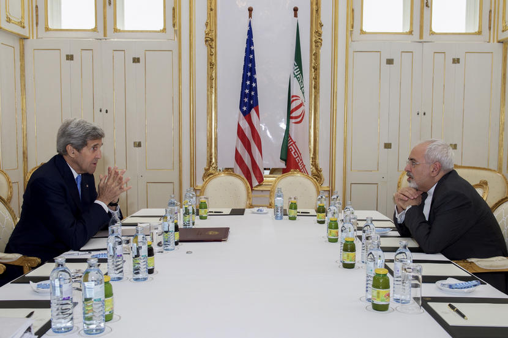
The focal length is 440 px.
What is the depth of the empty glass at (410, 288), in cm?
154.3
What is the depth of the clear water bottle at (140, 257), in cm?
182.1
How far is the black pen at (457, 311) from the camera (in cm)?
147.4
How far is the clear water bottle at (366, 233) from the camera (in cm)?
235.2
